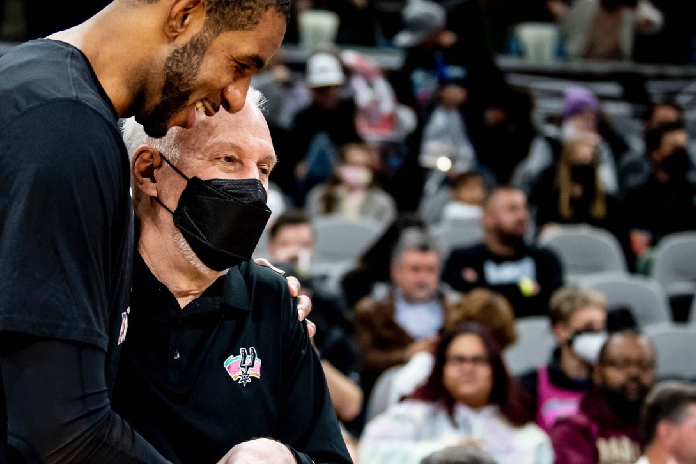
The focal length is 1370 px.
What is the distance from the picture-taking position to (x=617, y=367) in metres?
5.93

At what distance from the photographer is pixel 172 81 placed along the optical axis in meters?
1.94

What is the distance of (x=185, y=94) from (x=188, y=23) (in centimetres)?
10

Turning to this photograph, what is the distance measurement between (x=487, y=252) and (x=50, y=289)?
602 cm

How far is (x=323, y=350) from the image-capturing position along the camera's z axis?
647 cm

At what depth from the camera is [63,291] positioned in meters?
1.72

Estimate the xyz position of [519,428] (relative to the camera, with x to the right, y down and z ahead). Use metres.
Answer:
(0.70, 0.80, 5.63)

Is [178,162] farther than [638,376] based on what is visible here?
No

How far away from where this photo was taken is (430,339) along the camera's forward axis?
21.7ft

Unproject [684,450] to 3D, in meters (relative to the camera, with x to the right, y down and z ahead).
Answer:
(1.24, 0.81, 5.11)

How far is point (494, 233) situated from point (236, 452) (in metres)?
5.63

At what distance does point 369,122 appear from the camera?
33.6ft

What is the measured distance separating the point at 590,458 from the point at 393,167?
4.51 meters

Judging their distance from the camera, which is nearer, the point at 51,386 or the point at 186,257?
the point at 51,386

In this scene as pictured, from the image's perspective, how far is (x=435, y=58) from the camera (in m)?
10.3

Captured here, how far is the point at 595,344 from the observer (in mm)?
6164

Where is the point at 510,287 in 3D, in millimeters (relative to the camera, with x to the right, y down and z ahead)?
(879, 301, 7487)

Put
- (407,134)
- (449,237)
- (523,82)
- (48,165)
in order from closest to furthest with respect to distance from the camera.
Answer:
(48,165)
(449,237)
(407,134)
(523,82)

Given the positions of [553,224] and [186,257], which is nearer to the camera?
[186,257]

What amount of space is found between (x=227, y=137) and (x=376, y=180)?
733 cm

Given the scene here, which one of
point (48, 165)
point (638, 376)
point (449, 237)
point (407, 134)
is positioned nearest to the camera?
point (48, 165)

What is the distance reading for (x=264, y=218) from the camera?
7.41ft

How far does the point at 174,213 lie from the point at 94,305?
555 millimetres
